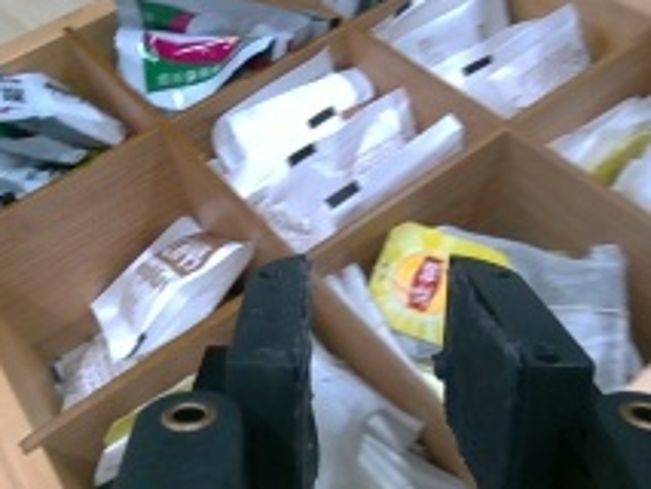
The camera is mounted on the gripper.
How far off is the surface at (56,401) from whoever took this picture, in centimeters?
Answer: Maybe 19 cm.
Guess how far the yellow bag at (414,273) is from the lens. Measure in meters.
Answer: Its depth is about 0.17 m.
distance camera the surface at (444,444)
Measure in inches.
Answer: Estimated at 5 in.
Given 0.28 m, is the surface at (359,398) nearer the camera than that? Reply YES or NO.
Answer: YES.
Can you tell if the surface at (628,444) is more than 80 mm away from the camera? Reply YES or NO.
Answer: NO.
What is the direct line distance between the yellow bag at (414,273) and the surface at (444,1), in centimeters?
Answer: The distance is about 11 cm.
